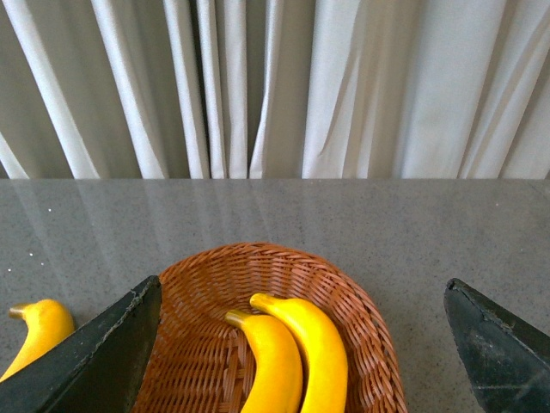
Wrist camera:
Which horizontal and vertical shift centers the end effector on the wicker basket near (201, 366)?

3.0in left, 8.5in down

The long banana near (315, 335) closer than 10in to the fingertips? (Y/N)

Y

Along the approach direction, how far is the wicker basket near (201, 366) past the fingertips?

Around 5.0in

